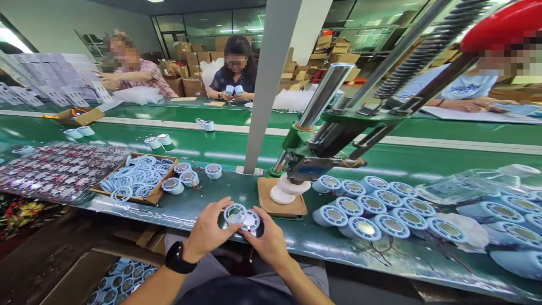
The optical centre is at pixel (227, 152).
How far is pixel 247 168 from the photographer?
449 mm

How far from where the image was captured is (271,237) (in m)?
0.28

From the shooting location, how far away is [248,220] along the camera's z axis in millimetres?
319

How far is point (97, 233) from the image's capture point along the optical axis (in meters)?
0.95

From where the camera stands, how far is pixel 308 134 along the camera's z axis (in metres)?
0.26

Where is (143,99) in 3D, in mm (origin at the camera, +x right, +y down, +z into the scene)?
(-702, -593, 1114)

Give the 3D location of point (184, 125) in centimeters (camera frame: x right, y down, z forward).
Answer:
(-25.6, -21.9, 79.4)

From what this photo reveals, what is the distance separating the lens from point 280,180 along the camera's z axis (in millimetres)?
302

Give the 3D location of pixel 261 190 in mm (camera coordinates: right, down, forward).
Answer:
(102, 147, 397)

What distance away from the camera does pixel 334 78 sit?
0.622ft

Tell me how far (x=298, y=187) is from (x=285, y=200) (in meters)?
0.10

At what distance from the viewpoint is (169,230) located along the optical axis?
1.928 ft

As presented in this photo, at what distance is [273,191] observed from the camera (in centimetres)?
36.8
